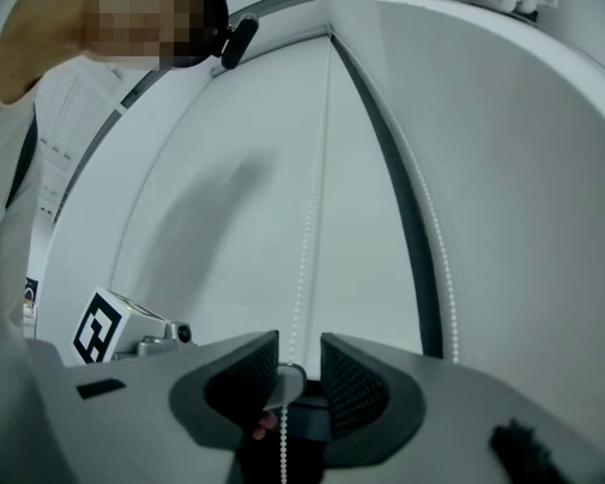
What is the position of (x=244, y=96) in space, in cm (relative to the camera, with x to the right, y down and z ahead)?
(-20.8, -52.9, 53.4)

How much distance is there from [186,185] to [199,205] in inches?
4.45

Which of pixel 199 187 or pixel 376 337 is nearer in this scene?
pixel 376 337

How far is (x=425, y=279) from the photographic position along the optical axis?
207 mm

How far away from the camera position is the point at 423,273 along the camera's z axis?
21.0 centimetres

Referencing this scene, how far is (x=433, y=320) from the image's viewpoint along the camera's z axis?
7.33 inches

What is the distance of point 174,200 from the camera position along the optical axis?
0.417 m

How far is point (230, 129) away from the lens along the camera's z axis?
460 millimetres

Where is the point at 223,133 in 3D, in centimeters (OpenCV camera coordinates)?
(-23.5, -32.2, 46.5)

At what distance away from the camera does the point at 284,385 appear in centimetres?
10.4

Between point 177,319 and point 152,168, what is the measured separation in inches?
23.63

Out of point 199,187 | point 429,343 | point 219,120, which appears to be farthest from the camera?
point 219,120

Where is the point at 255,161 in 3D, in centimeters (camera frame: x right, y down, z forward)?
(-10.3, -17.8, 37.2)

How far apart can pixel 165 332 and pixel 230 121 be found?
0.586 metres

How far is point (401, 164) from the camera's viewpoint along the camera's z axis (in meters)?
0.274

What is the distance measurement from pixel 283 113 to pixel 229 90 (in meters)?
0.460

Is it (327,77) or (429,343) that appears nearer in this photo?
(429,343)

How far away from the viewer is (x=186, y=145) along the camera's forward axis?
51.7 cm

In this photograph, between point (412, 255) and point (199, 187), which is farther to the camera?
point (199, 187)

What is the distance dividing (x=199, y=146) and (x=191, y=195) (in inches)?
8.12

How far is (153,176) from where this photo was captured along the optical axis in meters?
0.522

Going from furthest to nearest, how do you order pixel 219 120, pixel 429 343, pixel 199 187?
pixel 219 120, pixel 199 187, pixel 429 343

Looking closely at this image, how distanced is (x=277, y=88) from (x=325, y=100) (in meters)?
0.224
